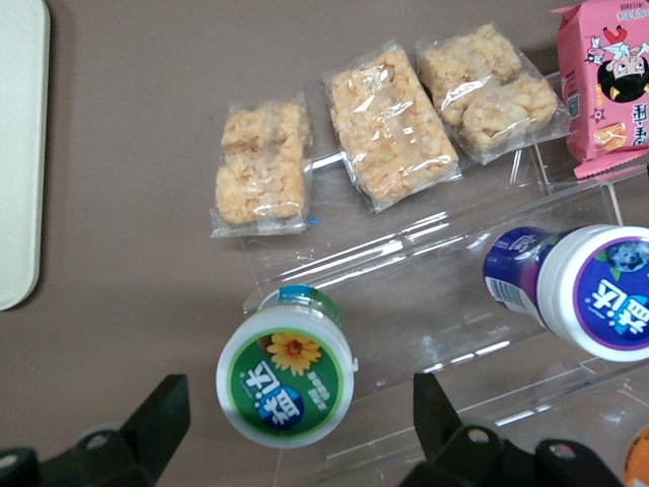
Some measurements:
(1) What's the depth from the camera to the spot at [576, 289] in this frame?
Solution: 6.0 inches
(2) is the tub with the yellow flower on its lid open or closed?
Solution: closed
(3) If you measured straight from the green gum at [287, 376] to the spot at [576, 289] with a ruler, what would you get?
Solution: 4.7 inches
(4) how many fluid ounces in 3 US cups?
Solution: 3 US cups is 24 US fluid ounces.
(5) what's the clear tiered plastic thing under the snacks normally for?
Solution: displaying or organizing small items
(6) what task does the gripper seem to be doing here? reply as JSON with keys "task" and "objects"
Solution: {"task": "picking up or arranging snacks on a clear rack", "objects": ["round tubs", "wrapped snack bars", "pink snack bag"]}
